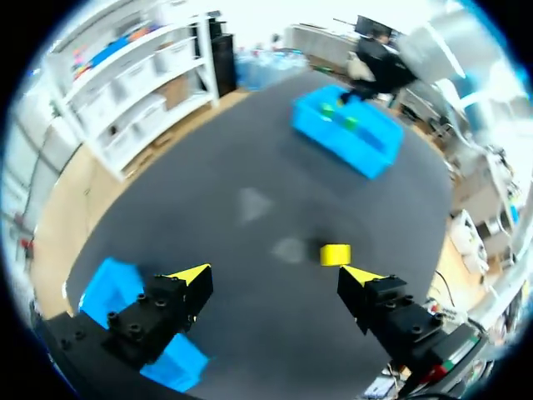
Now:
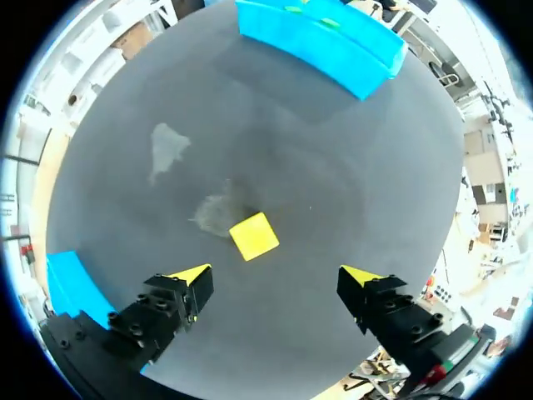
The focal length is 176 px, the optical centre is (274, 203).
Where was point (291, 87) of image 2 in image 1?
[328, 173]
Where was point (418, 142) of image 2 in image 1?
[409, 201]
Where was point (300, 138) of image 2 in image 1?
[335, 206]
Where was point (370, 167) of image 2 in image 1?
[375, 221]
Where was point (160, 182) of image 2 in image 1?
[247, 226]
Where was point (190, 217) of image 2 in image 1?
[270, 250]
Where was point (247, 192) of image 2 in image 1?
[307, 237]
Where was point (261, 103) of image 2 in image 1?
[311, 183]
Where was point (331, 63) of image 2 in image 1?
[352, 156]
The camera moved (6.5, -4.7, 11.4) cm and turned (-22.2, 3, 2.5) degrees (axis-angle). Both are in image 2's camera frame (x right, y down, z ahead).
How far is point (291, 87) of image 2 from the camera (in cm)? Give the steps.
Match in image 1: (328, 173)
Lens distortion: too large to triangulate
Depth ≈ 18.1 cm
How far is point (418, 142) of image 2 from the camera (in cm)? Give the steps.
Match in image 1: (409, 201)
Lens distortion: too large to triangulate
Depth ≈ 20.1 cm
